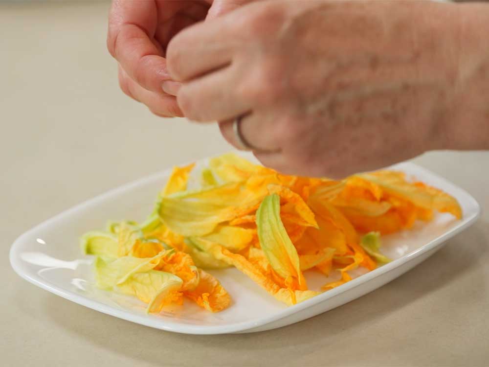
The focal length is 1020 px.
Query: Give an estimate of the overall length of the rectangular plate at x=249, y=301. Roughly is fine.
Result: 26 centimetres
